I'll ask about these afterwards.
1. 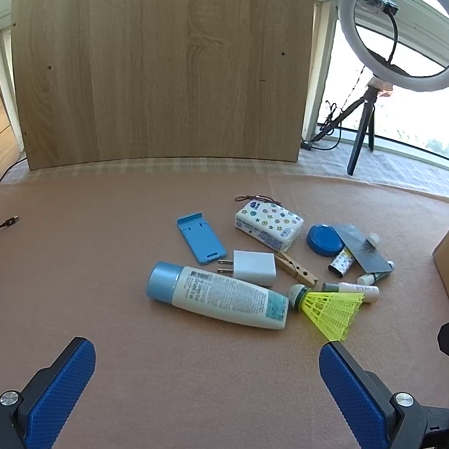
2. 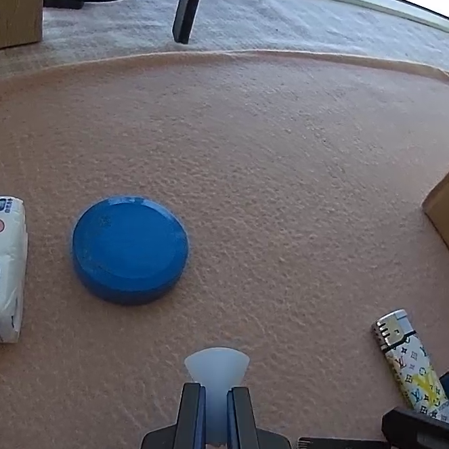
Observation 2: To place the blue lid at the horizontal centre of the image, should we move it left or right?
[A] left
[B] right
[B] right

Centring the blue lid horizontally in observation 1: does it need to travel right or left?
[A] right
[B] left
[B] left

